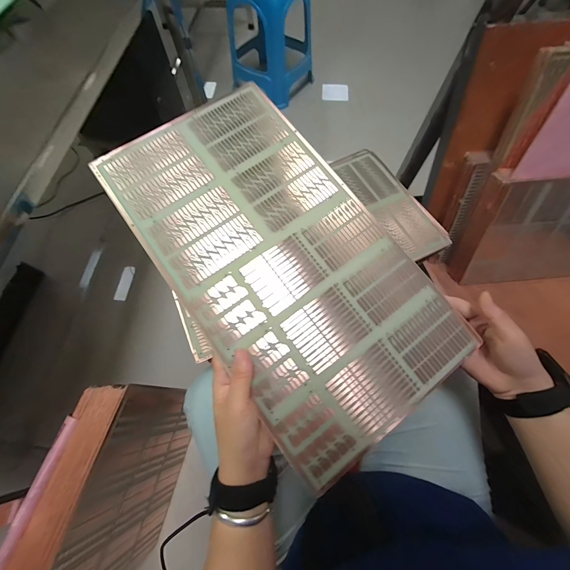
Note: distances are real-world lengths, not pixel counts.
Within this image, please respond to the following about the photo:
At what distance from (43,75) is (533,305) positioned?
1099 mm

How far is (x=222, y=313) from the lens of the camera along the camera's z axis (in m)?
0.295

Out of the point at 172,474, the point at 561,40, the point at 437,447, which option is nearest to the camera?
the point at 437,447

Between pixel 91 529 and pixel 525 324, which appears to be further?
pixel 525 324

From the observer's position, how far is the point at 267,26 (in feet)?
3.703

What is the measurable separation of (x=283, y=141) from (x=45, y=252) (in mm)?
1208

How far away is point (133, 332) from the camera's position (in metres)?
1.007

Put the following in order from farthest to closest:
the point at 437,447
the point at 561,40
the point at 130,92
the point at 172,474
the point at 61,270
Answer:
1. the point at 61,270
2. the point at 130,92
3. the point at 172,474
4. the point at 561,40
5. the point at 437,447

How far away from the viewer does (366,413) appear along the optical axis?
27.2 centimetres

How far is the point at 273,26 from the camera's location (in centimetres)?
111.6

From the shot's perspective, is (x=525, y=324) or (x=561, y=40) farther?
(x=525, y=324)

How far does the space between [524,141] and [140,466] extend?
100.1cm

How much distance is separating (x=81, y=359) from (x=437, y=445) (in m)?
1.000

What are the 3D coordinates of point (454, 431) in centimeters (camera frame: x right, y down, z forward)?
(24.9, 21.5, 38.6)

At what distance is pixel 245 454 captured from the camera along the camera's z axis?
0.830 ft

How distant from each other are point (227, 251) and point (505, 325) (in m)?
0.317

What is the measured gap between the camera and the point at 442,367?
0.292m

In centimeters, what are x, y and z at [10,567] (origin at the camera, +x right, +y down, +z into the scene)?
(-38.0, 39.1, 36.3)

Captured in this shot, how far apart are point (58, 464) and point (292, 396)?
435mm

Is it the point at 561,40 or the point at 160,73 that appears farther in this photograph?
the point at 160,73

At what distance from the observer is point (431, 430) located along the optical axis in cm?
39.3

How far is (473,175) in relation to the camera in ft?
1.773

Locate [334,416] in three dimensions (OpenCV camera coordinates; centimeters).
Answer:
(5.1, 13.6, 27.1)
